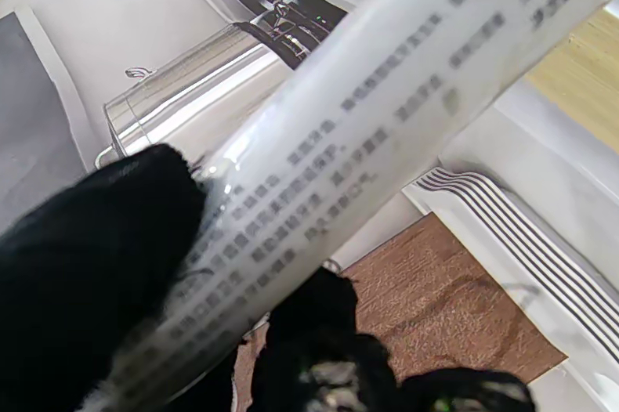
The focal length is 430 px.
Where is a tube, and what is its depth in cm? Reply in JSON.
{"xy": [465, 17], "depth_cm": 8.3}
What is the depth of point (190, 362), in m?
0.098
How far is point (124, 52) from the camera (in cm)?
66.0
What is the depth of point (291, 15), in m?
0.576
